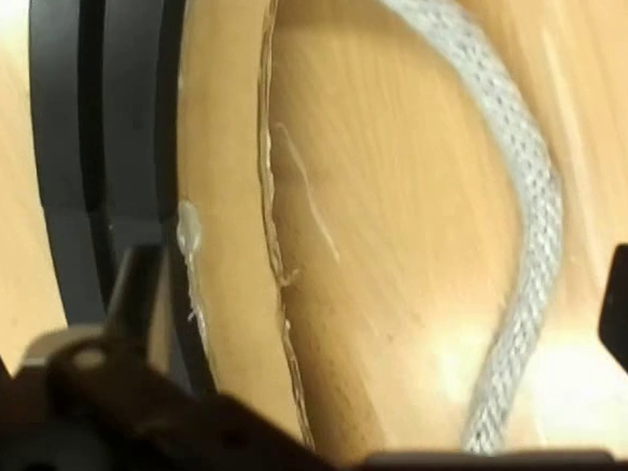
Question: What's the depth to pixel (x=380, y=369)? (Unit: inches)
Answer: Approximately 16.4 in.

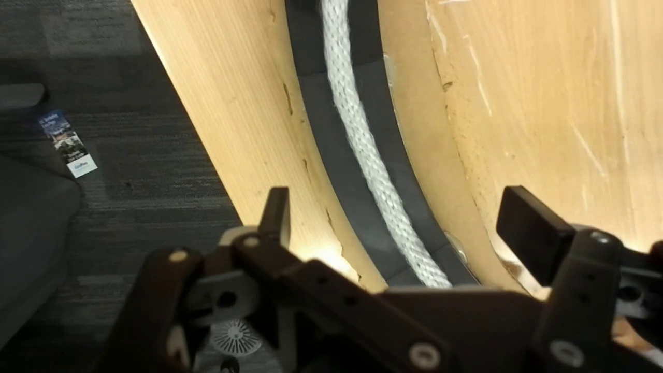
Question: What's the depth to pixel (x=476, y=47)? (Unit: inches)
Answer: Approximately 13.8 in.

